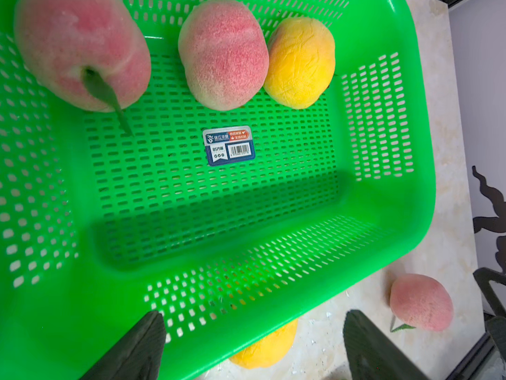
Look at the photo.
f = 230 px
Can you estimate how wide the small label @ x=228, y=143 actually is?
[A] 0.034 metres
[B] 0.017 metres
[A]

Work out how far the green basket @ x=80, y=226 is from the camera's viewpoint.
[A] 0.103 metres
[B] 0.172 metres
[B]

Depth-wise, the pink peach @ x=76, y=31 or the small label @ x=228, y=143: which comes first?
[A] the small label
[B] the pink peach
[B]

